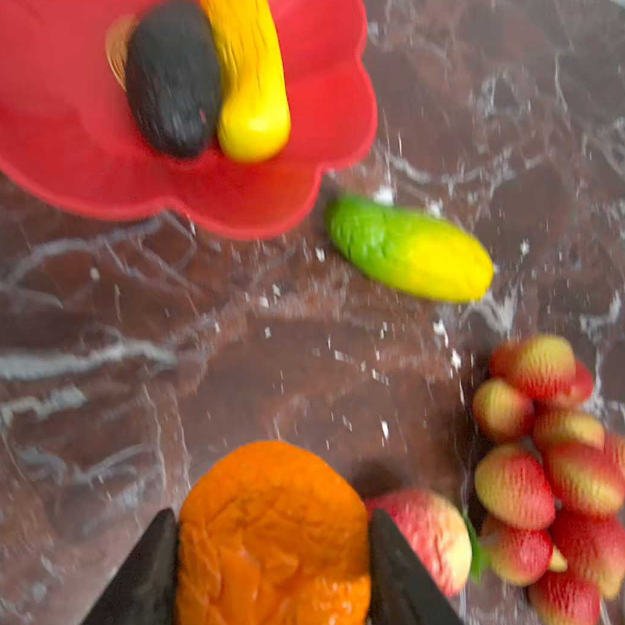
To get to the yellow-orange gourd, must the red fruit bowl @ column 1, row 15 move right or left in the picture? right
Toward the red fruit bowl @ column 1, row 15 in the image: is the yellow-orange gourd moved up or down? up
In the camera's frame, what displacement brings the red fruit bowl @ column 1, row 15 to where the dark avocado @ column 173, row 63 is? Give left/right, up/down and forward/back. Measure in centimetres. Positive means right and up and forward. (8.8, -2.6, -0.6)
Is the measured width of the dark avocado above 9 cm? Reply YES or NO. NO.
